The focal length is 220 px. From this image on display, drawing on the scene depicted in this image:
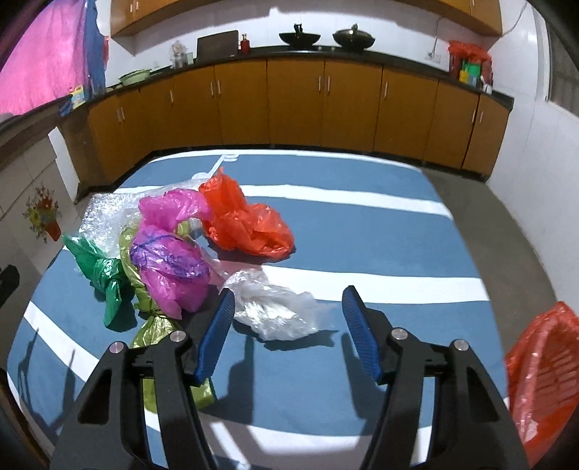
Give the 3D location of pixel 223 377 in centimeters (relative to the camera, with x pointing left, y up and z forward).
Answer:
(4.3, -9.3, 12.0)

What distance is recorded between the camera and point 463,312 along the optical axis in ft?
0.474

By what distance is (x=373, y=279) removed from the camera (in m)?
0.178

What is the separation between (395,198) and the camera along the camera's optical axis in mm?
268

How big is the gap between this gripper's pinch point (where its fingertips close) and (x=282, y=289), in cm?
1.4

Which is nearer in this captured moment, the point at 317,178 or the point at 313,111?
the point at 317,178

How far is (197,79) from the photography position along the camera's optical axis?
1.227m

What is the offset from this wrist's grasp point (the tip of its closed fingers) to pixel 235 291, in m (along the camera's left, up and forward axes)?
(0.036, 0.000, 0.011)

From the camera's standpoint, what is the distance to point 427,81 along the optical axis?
1.003m

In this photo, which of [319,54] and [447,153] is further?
[447,153]

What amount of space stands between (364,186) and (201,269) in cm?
23.9

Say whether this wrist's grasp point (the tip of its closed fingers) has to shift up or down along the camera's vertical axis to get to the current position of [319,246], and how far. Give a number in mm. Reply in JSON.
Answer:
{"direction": "up", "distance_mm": 27}

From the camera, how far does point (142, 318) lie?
0.483 ft

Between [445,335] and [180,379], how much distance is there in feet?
0.593

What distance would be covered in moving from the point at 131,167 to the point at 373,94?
1.922m

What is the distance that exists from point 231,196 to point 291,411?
152 millimetres

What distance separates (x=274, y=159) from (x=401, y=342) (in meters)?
0.334

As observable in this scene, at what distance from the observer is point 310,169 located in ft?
1.058

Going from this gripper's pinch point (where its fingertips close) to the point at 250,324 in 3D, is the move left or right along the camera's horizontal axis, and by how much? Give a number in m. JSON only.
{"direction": "left", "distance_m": 0.026}

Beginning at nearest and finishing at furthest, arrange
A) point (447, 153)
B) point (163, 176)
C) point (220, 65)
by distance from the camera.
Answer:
point (163, 176), point (220, 65), point (447, 153)

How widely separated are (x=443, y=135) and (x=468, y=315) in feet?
5.475

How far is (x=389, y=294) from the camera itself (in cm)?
16.6

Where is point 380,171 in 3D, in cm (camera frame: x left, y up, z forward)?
(-14.4, 10.1, 32.4)

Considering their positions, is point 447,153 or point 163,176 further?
point 447,153

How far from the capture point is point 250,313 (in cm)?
13.8

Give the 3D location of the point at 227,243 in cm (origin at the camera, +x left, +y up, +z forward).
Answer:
(5.2, -0.7, 18.3)

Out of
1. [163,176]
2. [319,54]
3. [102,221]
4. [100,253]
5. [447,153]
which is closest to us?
[100,253]
